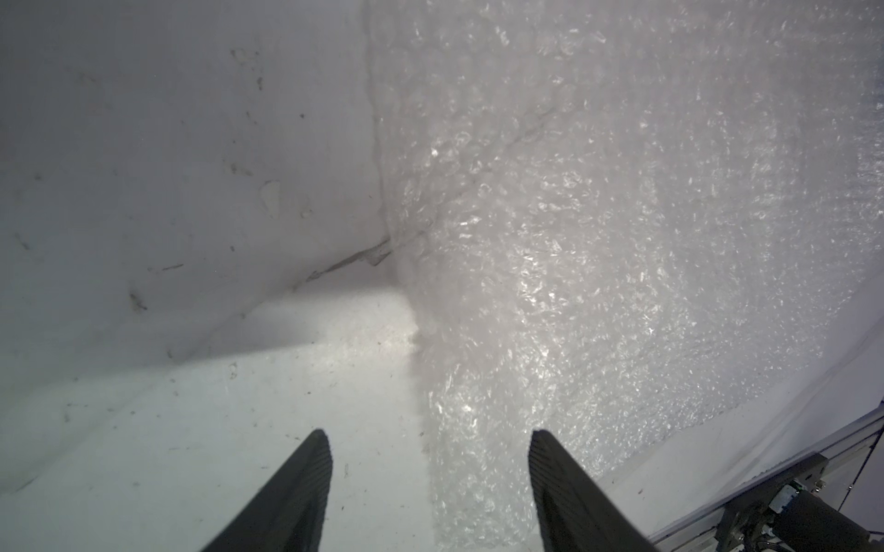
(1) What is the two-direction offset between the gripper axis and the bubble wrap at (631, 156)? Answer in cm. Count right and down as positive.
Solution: (9.3, -6.8)
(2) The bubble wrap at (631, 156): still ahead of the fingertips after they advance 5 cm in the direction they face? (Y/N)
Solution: Y
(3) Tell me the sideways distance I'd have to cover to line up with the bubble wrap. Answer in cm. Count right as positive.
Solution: 9.3
